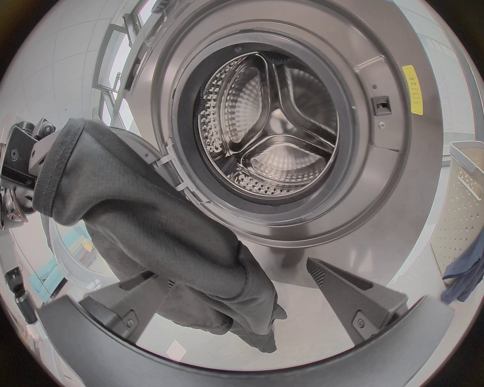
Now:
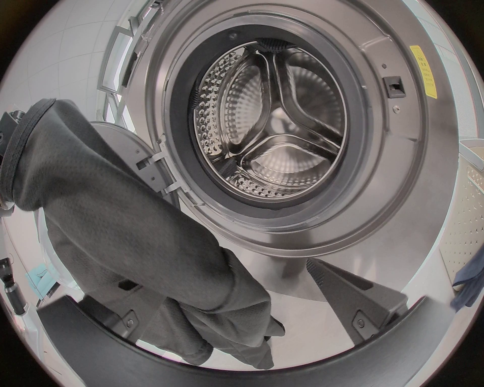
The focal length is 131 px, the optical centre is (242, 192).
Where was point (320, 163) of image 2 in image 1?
[317, 161]
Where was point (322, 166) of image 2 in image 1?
[318, 163]
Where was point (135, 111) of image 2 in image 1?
[139, 114]
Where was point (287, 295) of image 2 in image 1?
[287, 283]
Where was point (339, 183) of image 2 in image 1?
[329, 185]
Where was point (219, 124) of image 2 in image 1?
[219, 123]
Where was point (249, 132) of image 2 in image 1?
[249, 131]
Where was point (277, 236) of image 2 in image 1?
[277, 229]
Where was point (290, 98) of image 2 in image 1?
[288, 99]
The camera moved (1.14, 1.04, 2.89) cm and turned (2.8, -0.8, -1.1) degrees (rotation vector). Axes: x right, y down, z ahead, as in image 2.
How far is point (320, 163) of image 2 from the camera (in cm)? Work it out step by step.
Same point in image 1: (317, 161)
Lens distortion: too large to triangulate
Depth by eye: about 38.4 cm
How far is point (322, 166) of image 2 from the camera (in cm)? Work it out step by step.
Same point in image 1: (318, 163)
Lens distortion: too large to triangulate
Depth by eye: about 38.5 cm
